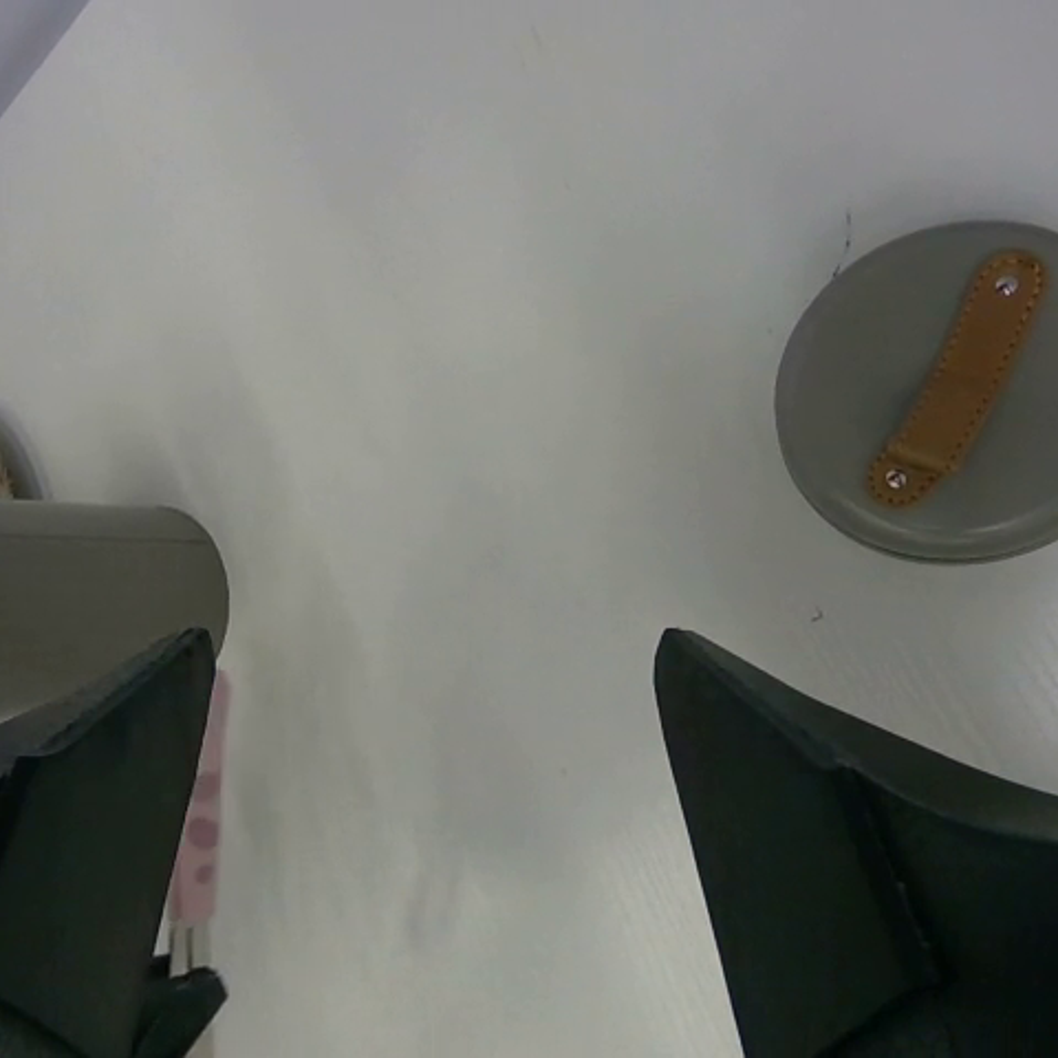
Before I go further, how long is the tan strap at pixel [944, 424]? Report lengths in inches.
3.2 inches.
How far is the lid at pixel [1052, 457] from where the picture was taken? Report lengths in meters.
0.255 meters.
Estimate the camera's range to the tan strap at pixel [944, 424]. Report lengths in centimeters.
26.0 centimeters.
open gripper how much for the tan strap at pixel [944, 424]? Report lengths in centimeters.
1.9 centimeters.
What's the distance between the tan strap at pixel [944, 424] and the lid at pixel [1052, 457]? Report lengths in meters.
0.032 meters.
